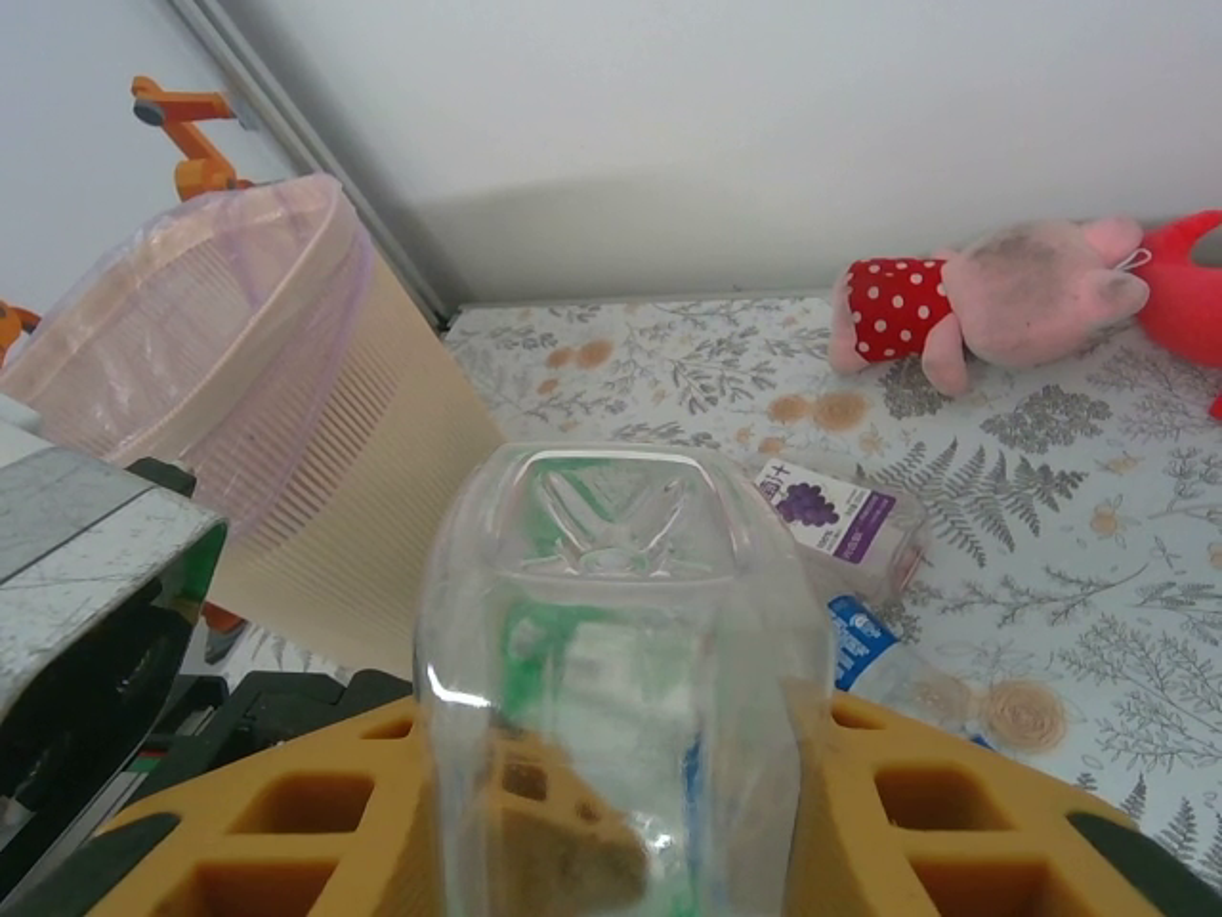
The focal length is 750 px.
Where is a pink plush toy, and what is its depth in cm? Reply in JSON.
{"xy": [1024, 297], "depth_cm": 47.9}
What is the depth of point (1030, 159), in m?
0.535
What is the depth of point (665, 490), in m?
0.099
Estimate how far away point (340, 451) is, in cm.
43.3
